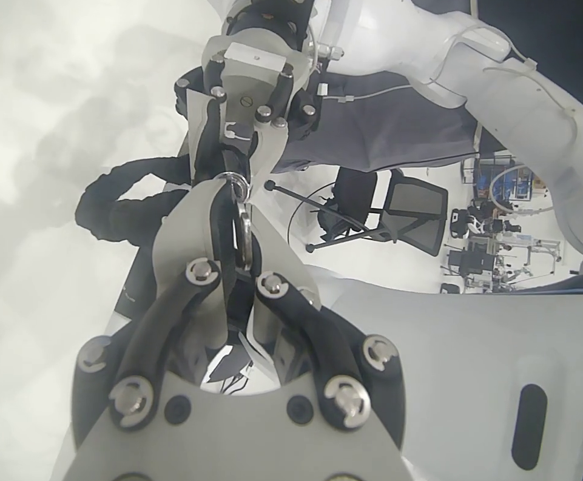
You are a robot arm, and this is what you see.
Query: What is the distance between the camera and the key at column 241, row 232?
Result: 4.5 inches.
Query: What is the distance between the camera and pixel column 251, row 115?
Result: 6.8 inches.
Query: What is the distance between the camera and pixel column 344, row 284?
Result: 20.8 inches.
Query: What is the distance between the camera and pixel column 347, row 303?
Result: 19.4 inches.
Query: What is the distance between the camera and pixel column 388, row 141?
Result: 25.7 inches.
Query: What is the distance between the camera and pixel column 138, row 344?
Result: 2.7 inches.
